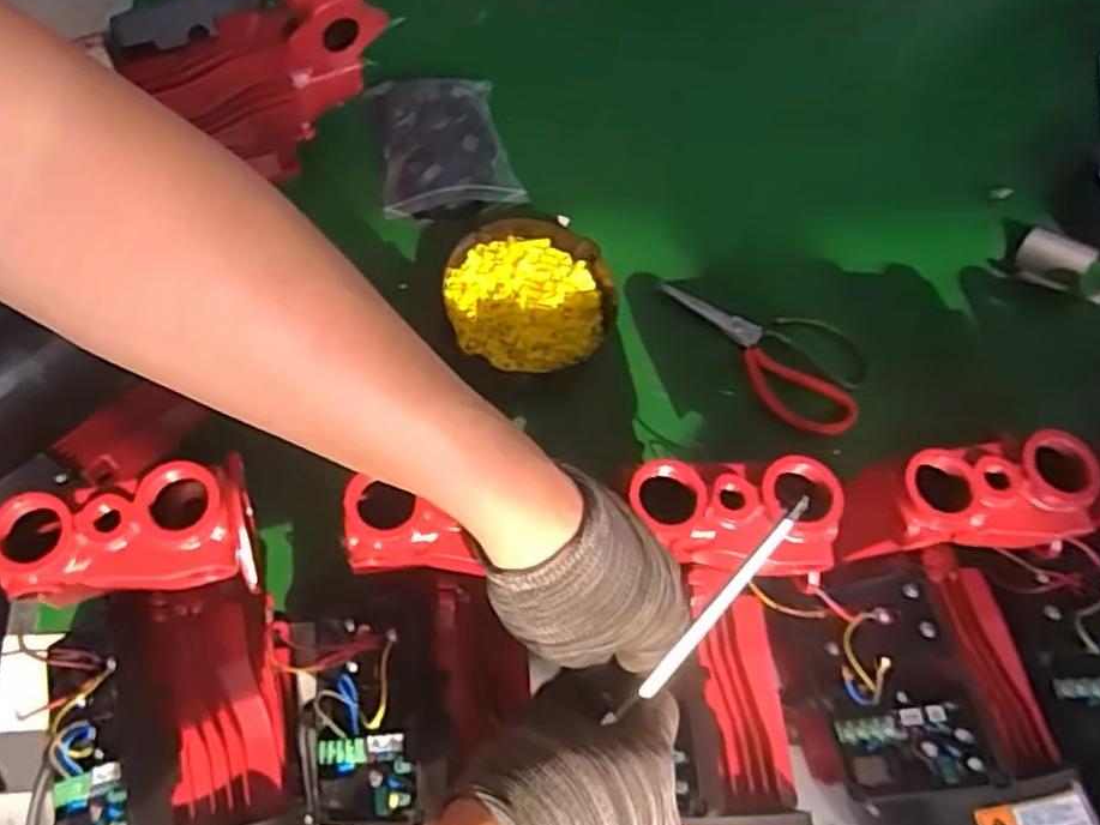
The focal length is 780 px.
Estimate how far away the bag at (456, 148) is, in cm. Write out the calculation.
Endpoints: (383, 209), (523, 186)
Physical span ≈ 13.1 cm
Span in the image = √((523 - 383)² + (209 - 186)²) = 142 px
Depth = focal length · physical span / span in the image = 780 · 13.1 / 142 = 72.0 cm
